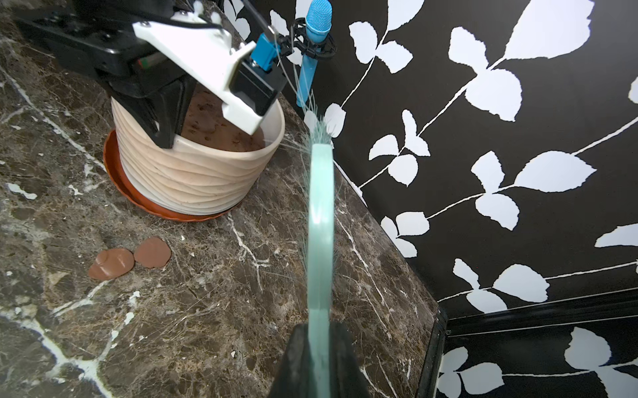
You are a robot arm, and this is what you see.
The distance between the lens and point (103, 131) is 35.5 cm.
Depth-wise, point (306, 71) exceeds point (184, 167) by 25.0 cm.
From the lens, point (555, 194) is about 44.0 cm away.
From where the picture was taken, point (401, 34) is about 49.1 cm away.
Point (560, 334) is at a depth of 47.5 cm.
From the lens, point (212, 215) is about 37.4 cm away.
